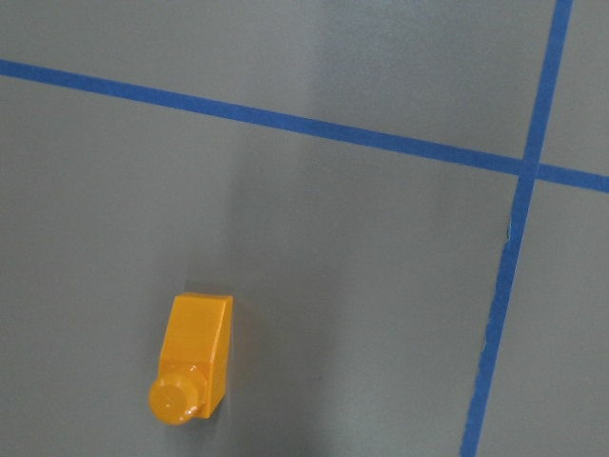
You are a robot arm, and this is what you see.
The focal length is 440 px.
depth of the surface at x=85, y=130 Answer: 28.5 cm
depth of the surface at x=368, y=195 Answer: 27.5 cm
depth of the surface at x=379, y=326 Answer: 27.5 cm
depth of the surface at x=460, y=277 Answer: 27.2 cm
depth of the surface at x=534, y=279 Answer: 27.0 cm
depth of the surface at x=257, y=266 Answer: 27.9 cm
